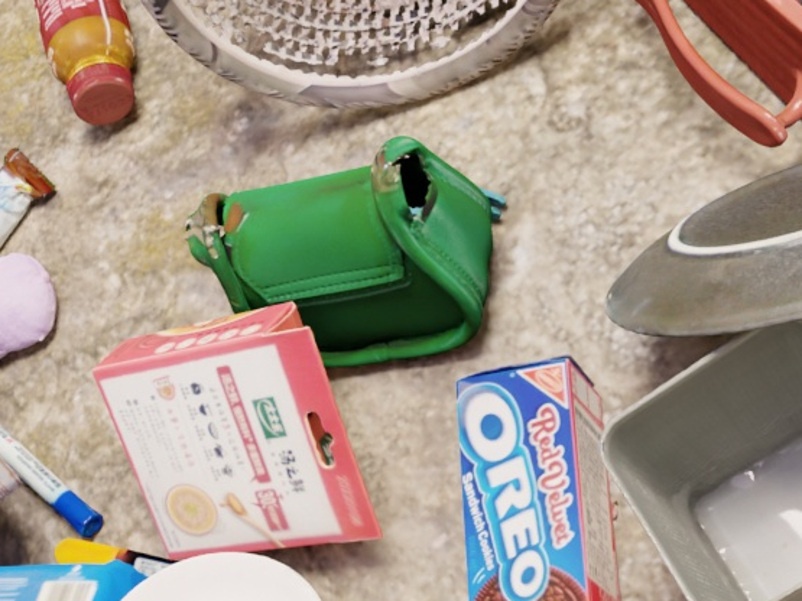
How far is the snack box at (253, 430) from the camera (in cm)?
66.1
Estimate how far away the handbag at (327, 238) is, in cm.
65.1
